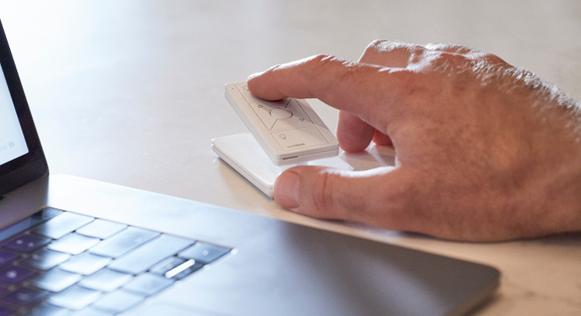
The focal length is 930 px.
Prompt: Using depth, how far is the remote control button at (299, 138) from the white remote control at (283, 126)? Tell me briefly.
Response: ~1.4 cm

